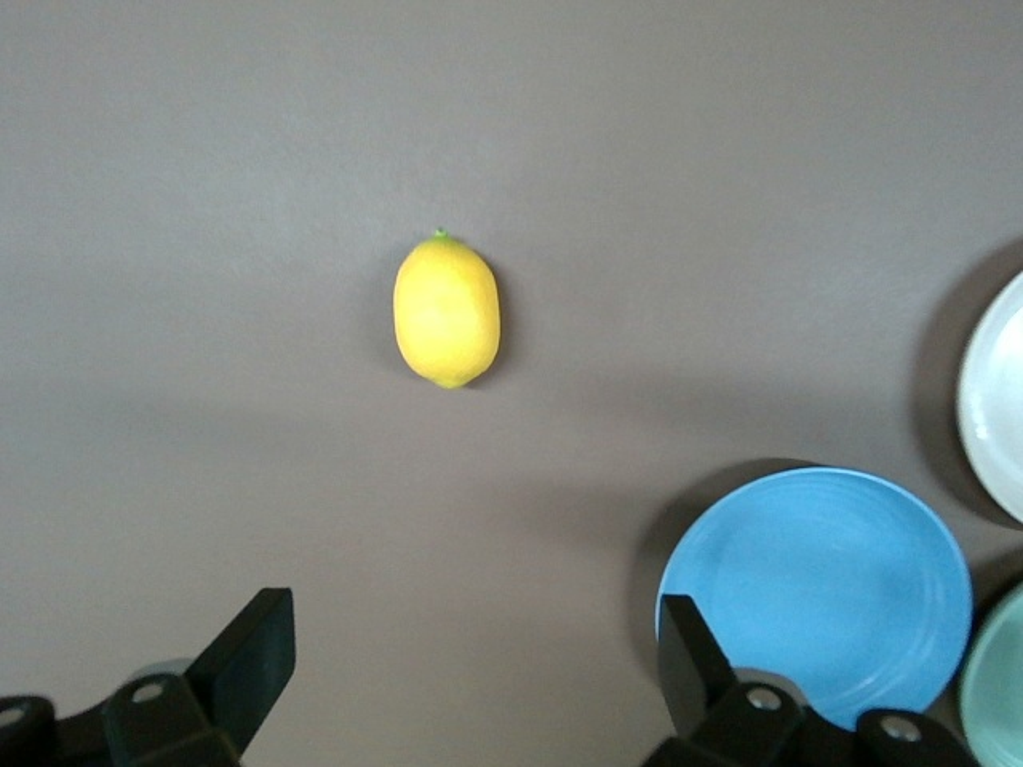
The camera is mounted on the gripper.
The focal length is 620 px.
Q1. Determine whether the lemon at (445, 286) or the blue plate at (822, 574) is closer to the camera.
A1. lemon

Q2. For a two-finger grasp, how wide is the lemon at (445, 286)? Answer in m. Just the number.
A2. 0.060

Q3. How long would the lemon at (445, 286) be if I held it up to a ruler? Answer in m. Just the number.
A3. 0.089

